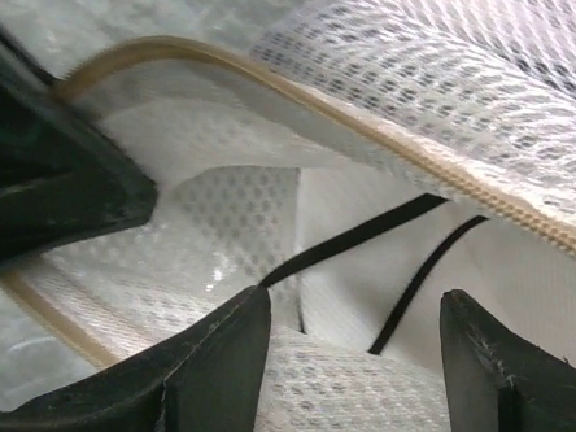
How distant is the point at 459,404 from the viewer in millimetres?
113

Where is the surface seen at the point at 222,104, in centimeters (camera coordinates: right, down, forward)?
(-1.4, -2.4, 12.7)

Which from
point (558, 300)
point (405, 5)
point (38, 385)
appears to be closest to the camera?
point (405, 5)

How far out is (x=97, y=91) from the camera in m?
0.14

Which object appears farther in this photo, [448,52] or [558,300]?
[558,300]

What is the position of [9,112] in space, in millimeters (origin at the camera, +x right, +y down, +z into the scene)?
(-53, -20, 119)

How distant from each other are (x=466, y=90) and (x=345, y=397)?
0.08m

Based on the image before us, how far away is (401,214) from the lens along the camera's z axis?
0.19 m

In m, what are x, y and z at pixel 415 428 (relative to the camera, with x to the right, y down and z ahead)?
(0.033, 0.055, 0.139)

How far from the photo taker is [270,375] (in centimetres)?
14.9

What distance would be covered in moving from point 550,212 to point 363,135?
0.04 meters

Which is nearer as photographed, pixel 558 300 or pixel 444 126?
pixel 444 126

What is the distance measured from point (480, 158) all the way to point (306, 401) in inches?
3.12

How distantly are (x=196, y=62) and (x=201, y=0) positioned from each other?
0.10m

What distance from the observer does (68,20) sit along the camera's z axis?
0.22 meters

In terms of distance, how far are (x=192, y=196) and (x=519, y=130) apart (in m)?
0.13

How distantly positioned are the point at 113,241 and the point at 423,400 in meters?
0.12

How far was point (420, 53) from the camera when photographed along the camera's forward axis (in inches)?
4.43

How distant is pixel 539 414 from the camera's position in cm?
6.0

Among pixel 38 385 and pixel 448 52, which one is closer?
pixel 448 52

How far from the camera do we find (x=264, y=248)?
8.04 inches

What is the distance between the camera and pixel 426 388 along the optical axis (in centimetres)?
14.4

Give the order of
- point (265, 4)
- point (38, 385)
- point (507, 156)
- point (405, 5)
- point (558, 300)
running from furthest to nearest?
point (38, 385)
point (265, 4)
point (558, 300)
point (405, 5)
point (507, 156)
